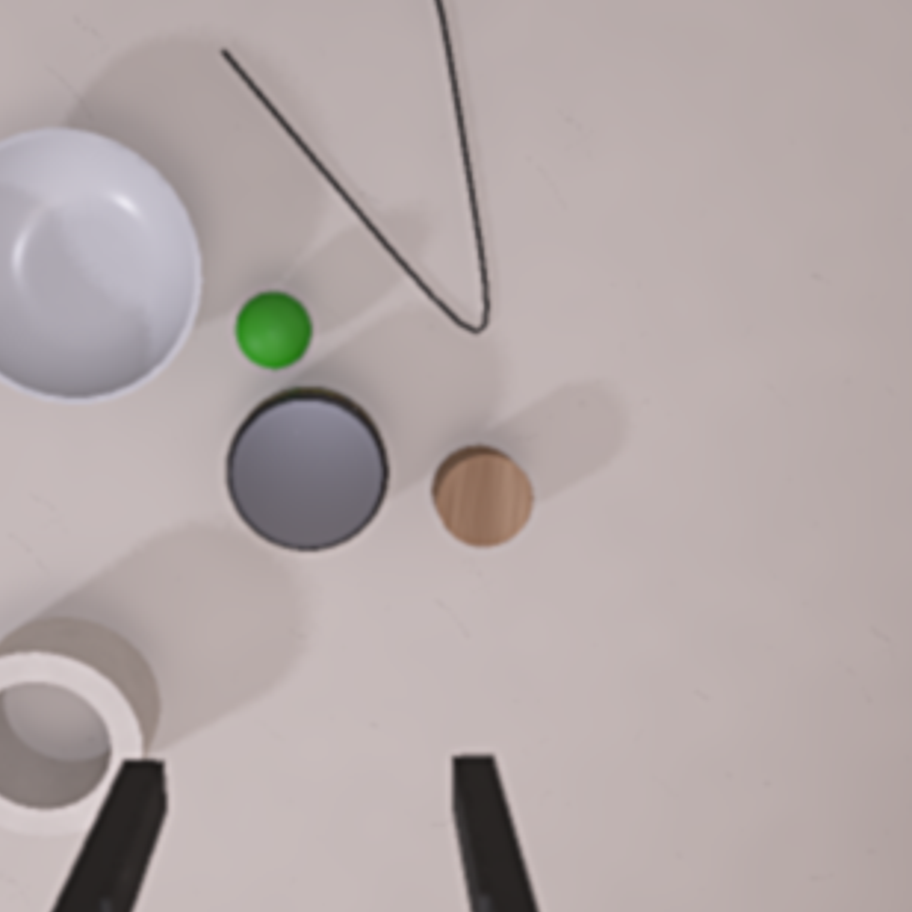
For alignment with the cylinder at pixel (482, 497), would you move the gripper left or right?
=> The cylinder at pixel (482, 497) is positioned to the gripper's right.
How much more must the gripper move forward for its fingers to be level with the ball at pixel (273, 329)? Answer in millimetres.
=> The along-axis distance from the fingertips to the ball at pixel (273, 329) works out to 271mm.
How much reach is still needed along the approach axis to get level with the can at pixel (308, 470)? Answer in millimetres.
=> In the pointing direction, the distance still to close between the jaws and the can at pixel (308, 470) is 274mm.
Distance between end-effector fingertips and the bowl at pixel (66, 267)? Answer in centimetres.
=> The distance separating the bowl at pixel (66, 267) from the fingertips is 34.9cm.
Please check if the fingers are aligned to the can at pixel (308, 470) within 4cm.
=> yes
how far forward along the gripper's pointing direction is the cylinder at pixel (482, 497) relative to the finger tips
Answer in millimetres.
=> Moving straight along its axis, the tool tip reaches the level of the cylinder at pixel (482, 497) after 283mm.
